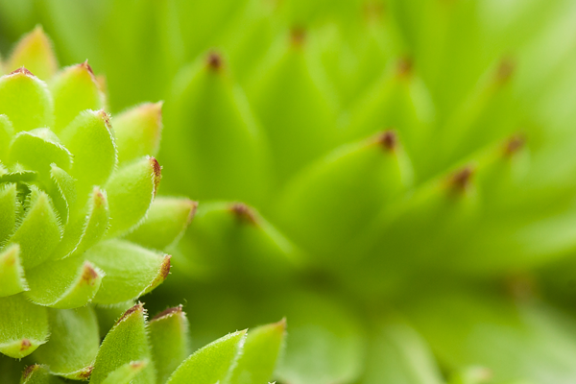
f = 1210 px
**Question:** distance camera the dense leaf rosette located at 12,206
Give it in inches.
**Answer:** 3.1 inches

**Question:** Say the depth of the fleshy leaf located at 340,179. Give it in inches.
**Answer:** 4.2 inches

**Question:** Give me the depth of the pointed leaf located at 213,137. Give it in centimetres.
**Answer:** 10.7 centimetres

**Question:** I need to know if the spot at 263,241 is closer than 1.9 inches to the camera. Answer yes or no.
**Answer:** no

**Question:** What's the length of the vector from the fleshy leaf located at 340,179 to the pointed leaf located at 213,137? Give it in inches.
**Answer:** 0.5 inches

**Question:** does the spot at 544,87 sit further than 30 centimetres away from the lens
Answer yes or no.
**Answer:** no

